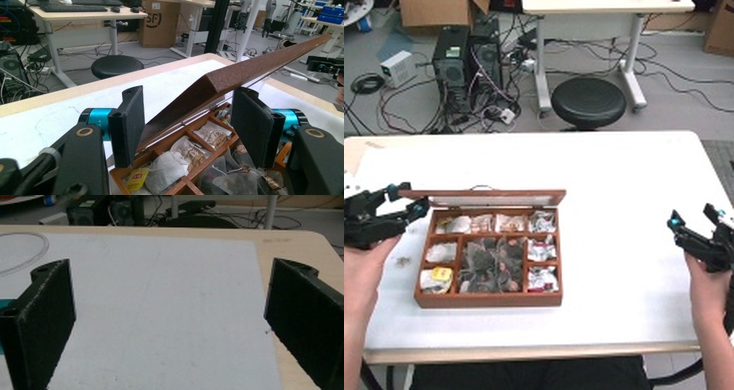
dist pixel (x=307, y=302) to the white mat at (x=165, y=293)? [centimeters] 22.0 centimeters
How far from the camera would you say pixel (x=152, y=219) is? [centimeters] 225.3 centimeters
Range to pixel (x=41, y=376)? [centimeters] 7.9 centimeters
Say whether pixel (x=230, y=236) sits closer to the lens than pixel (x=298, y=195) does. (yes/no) Yes
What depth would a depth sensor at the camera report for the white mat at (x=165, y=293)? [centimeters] 30.6 centimeters
